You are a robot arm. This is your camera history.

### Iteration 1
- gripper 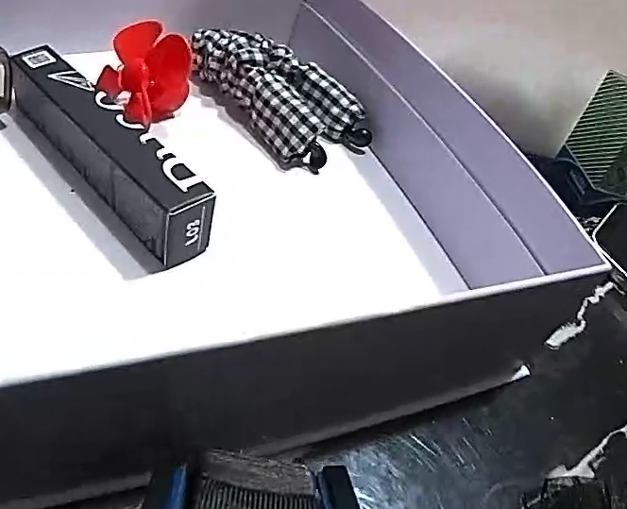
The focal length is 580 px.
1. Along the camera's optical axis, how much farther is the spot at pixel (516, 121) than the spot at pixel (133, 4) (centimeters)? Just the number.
5.5
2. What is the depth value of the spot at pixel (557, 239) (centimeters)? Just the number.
18.2
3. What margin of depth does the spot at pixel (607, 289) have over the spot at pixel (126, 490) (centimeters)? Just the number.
12.8
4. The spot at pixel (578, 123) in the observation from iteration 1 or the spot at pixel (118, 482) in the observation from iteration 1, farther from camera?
spot at pixel (578, 123) in the observation from iteration 1

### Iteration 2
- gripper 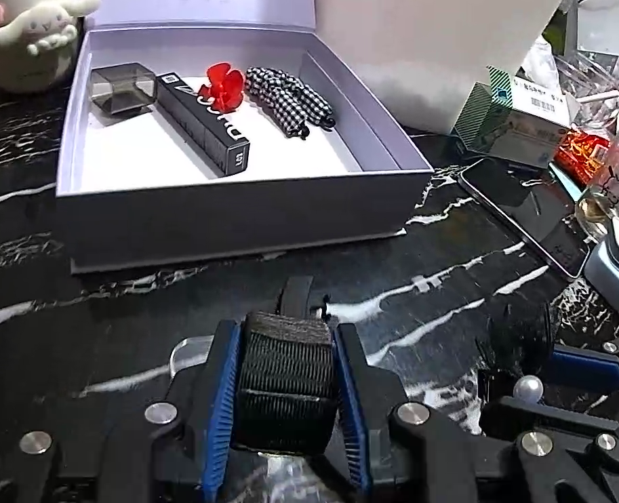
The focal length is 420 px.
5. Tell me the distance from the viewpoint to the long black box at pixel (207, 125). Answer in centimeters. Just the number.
28.0
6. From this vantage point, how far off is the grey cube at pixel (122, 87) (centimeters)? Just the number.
28.2
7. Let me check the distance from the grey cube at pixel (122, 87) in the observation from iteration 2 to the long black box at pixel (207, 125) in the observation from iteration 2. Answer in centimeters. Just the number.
8.1
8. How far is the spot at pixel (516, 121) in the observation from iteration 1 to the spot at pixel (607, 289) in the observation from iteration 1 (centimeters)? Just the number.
11.0
